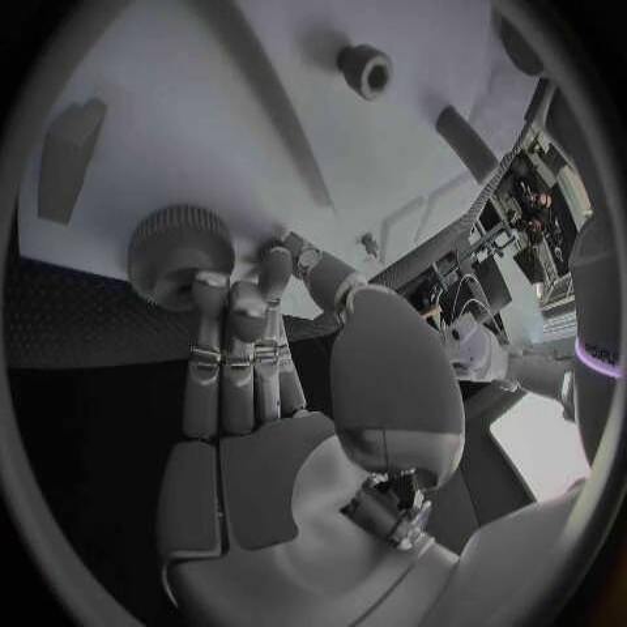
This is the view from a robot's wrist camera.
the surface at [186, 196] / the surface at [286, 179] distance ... 2 in.
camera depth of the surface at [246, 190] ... 3 in.
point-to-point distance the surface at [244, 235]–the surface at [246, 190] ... 1 in.
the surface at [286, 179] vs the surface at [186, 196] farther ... The surface at [286, 179].
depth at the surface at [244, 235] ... 4 in.
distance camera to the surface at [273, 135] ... 2 in.
